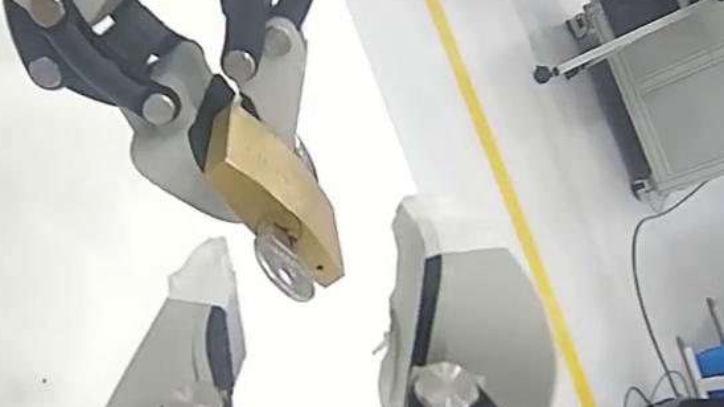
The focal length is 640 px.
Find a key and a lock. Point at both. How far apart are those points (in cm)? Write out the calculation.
Key: at (284, 266), depth ≈ 17.8 cm
Lock: at (270, 181), depth ≈ 16.0 cm
Difference in the image plane ≈ 2.2 cm
Depth difference = 17.8 - 16.0 = 1.8 cm
Straight-line distance = sqrt(difference in the image plane^2 + depth difference^2) = sqrt(2.2^2 + 1.8^2) = 2.8 cm
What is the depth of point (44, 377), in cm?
27.4
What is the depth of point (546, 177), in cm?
247.1
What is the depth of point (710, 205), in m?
4.075
